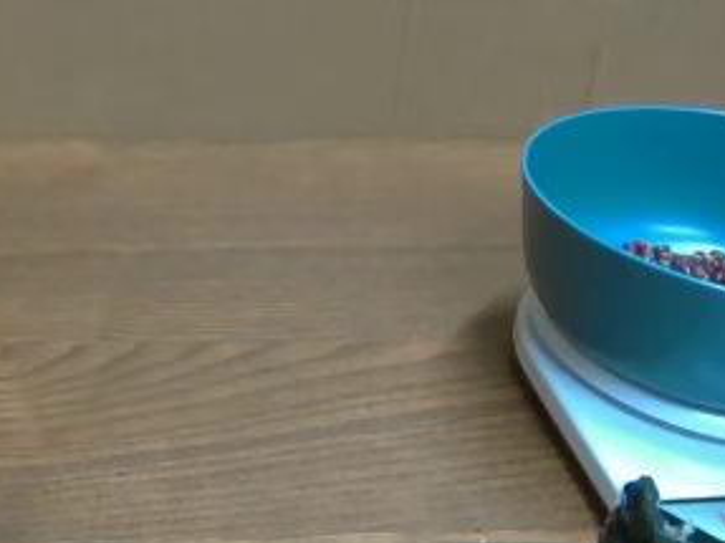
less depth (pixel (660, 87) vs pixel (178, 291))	pixel (178, 291)
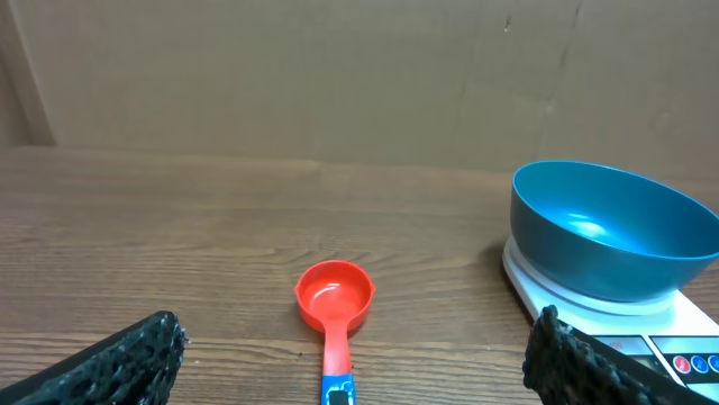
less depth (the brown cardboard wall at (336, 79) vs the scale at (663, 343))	scale
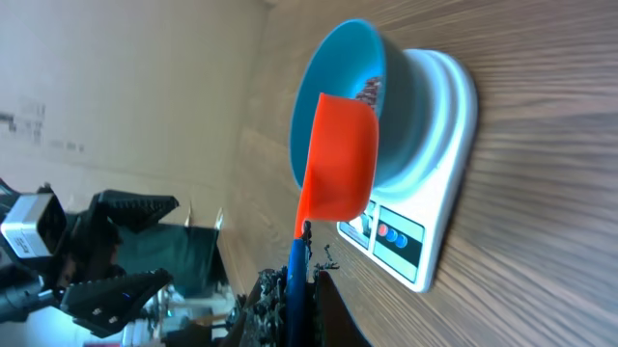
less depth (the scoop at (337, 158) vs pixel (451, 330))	scoop at (337, 158)
